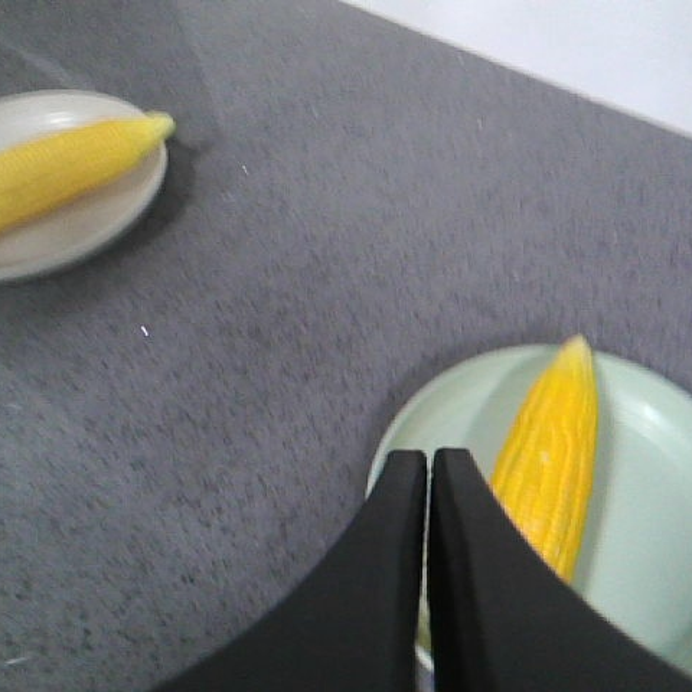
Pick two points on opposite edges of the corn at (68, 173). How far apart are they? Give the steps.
True span ≈ 4.3 cm
Edges: (51, 134), (78, 196)
Span in pixels = √((78 − 51)² + (196 − 134)²) = 68 px
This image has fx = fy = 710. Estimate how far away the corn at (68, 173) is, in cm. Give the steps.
Distance = focal length × true span / span in pixels = 710 × 4.3 / 68 = 44.9 cm
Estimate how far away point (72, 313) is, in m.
0.452
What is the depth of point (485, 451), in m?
0.386
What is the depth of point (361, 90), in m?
0.604
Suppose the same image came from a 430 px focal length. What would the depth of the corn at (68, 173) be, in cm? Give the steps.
Distance = focal length × true span / span in pixels = 430 × 4.3 / 68 = 27.2 cm
